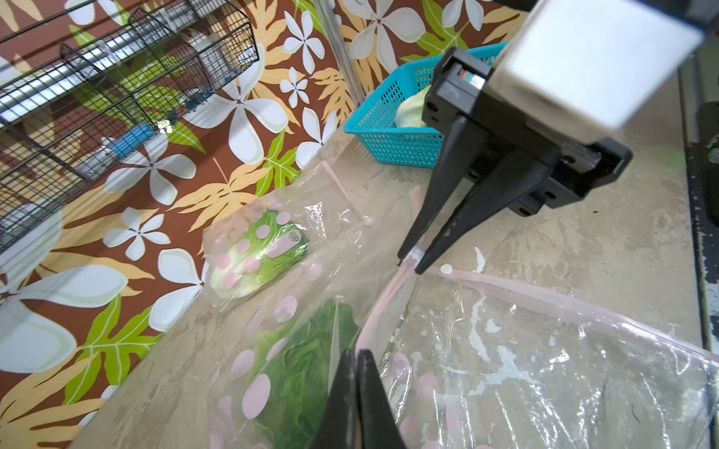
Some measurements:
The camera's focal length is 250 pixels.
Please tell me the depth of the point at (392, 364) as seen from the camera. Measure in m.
The z-distance from the camera to the point at (392, 364) is 0.307 m.

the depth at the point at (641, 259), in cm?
Looking through the camera, the point at (641, 259) is about 27.2 cm away.

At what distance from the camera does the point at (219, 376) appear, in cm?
Measured from the camera, the point at (219, 376) is 38.9 cm away.

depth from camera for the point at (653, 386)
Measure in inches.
The point at (653, 386) sits 8.4 in from the camera.

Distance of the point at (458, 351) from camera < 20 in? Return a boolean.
true

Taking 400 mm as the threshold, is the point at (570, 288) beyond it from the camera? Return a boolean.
false

